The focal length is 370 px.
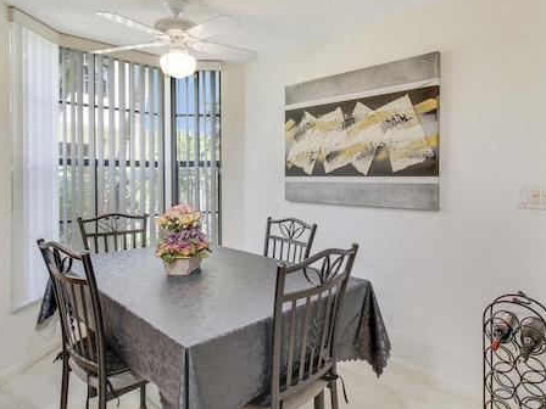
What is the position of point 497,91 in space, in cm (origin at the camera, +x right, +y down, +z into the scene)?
(128, -64, 201)

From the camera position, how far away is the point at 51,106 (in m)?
2.86

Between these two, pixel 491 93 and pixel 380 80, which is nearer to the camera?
pixel 491 93

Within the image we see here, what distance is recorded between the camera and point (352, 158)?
2.65 m

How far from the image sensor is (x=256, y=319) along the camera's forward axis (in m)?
1.38

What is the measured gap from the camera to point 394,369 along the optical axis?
2519mm

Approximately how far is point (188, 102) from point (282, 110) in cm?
102

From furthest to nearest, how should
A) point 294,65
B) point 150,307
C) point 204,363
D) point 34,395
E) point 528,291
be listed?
point 294,65
point 34,395
point 528,291
point 150,307
point 204,363

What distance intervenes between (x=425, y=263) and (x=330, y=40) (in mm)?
1804

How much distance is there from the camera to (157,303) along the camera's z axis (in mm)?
1563

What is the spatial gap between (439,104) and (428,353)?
5.20ft

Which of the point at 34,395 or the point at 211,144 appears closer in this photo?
the point at 34,395

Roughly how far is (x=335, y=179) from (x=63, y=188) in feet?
7.13

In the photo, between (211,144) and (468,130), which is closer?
(468,130)

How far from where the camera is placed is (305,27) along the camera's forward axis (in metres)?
2.68

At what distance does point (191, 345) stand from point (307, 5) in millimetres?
2123

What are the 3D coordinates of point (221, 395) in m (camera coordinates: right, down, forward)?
(-0.17, 0.63, 1.26)

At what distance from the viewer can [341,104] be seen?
2.70 m

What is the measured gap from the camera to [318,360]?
1531 millimetres

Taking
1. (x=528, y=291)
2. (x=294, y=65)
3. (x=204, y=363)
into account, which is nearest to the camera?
(x=204, y=363)

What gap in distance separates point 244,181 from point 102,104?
1419 millimetres

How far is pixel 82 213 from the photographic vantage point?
10.2ft

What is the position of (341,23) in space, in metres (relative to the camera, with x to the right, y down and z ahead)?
(0.50, -1.32, 2.60)
